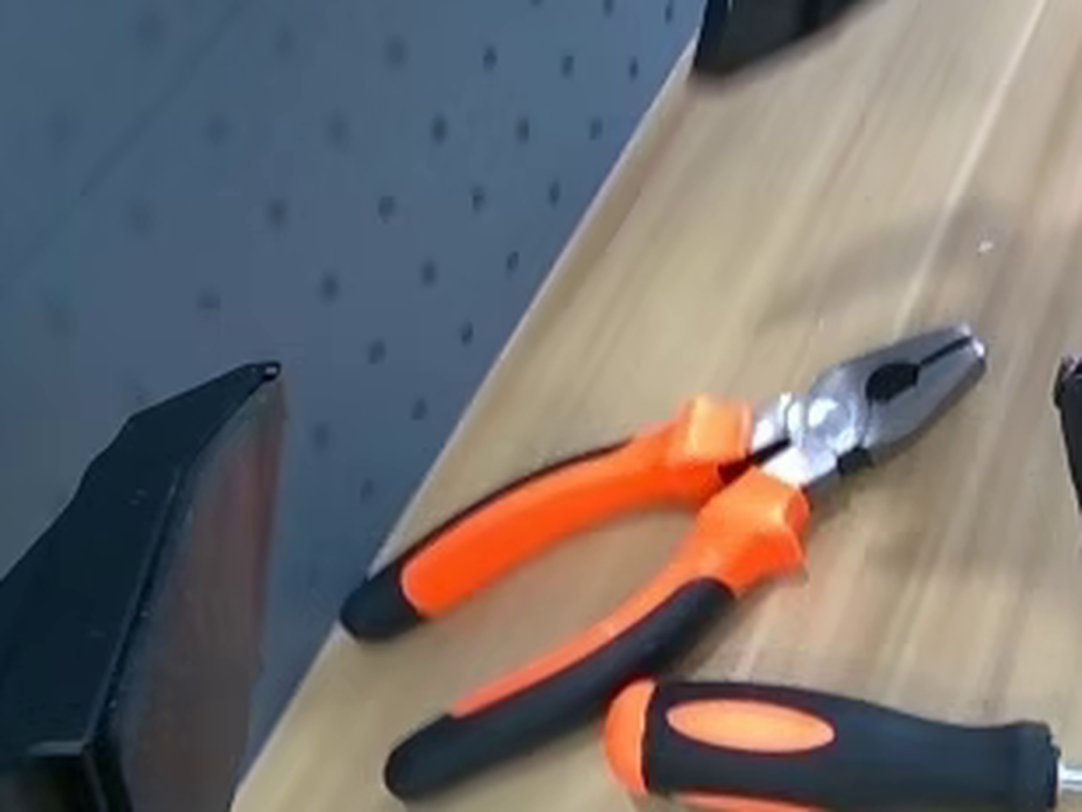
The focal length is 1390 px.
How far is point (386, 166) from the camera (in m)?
0.303
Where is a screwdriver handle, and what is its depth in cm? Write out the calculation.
Location: (768, 750)
Edges: (605, 737), (1055, 778)
Span in pixels = √((1055 - 605)² + (778 - 737)²) = 452 px
Physical span ≈ 8.5 cm
Distance from the camera = focal length · physical span / span in pixels = 1390 · 8.5 / 452 = 26.1 cm
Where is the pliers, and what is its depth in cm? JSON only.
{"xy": [747, 467], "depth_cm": 31.2}
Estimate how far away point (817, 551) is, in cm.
31.4
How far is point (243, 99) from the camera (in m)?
0.271
